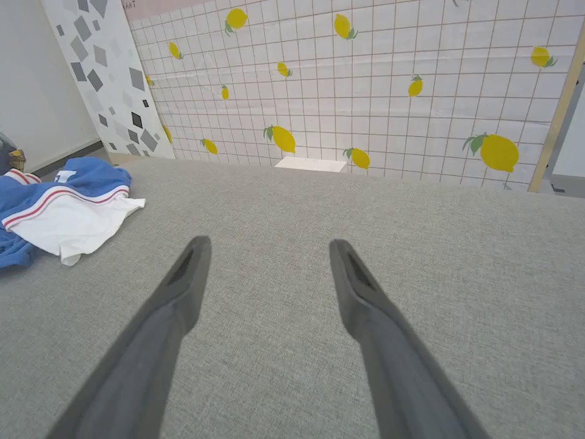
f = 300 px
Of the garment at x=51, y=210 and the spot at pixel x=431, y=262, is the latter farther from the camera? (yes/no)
no
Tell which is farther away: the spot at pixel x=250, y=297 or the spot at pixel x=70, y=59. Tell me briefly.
The more distant is the spot at pixel x=70, y=59.
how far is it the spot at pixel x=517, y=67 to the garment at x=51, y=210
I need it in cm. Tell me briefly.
My estimate is 88.1 cm.
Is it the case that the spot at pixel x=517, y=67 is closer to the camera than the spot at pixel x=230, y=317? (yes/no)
no
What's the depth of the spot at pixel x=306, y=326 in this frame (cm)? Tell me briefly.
That's 21.9 cm.
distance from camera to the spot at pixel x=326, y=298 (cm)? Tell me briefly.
I'd say 23.7 cm.
